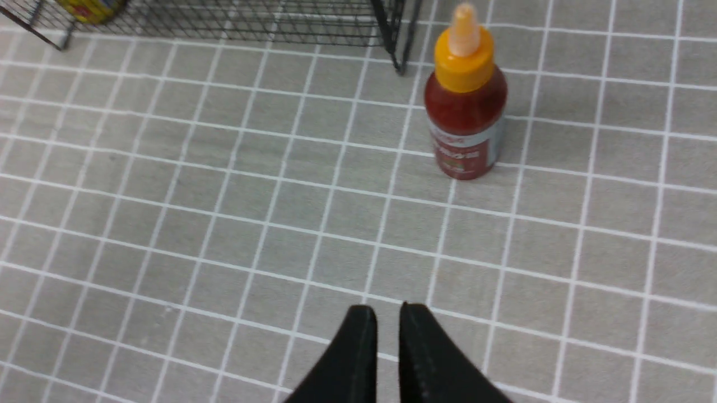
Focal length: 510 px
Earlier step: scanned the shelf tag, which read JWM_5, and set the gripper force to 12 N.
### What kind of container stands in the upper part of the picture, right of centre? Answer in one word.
Bottle

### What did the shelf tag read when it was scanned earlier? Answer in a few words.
JWM_5

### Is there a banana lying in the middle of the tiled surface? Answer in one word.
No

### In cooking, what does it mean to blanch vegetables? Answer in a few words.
Boil briefly, then chill quickly

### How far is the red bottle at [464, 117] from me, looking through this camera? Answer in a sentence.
It's about 30.0 cm away.

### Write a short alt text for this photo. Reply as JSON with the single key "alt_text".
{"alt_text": "A red bottle with an orange cap on a grey tiled surface, near a dark wire rack, with dark gripper fingers at the bottom edge"}

